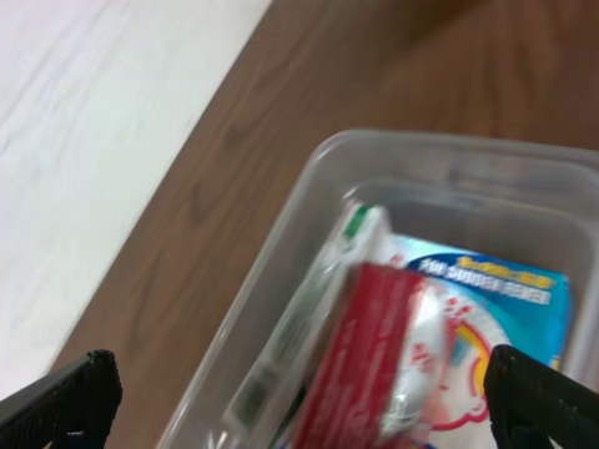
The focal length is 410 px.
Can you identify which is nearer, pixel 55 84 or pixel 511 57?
pixel 511 57

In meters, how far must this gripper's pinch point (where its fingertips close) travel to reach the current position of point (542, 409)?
0.05

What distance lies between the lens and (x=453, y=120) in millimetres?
301

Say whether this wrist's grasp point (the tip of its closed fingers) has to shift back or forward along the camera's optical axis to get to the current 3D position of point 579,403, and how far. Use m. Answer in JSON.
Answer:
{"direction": "back", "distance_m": 0.029}

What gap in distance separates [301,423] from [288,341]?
1.59 inches

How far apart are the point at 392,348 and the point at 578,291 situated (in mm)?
102

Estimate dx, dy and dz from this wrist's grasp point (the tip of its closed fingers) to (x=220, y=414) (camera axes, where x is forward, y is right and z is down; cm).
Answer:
(9.5, -3.5, 5.6)

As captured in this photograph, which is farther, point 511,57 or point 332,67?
point 332,67

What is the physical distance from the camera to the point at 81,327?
1.335ft

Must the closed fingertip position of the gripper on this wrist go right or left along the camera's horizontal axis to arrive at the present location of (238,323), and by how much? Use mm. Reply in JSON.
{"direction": "left", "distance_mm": 26}

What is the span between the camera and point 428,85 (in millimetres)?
330

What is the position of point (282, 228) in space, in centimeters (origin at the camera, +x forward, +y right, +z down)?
(20.0, -0.8, 0.2)

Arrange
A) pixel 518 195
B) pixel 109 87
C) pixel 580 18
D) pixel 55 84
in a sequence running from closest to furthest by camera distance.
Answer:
pixel 518 195 < pixel 580 18 < pixel 55 84 < pixel 109 87

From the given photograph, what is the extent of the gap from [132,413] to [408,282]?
0.28m

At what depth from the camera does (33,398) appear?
2.66 inches

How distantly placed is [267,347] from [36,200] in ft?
0.95

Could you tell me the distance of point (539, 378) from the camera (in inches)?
2.98

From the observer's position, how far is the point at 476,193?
0.19 meters

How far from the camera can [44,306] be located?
1.252 ft

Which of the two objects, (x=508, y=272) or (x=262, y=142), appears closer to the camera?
(x=508, y=272)

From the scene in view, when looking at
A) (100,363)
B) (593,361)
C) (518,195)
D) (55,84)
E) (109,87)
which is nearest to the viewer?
(100,363)

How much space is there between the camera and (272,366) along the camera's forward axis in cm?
18.1

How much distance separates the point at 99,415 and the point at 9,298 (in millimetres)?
348

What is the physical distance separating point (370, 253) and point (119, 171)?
31.8cm

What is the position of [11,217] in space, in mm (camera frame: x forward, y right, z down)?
(345, -251, -6)

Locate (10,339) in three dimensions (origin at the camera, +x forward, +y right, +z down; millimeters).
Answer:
(365, -267, 107)

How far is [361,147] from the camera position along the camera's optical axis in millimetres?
202
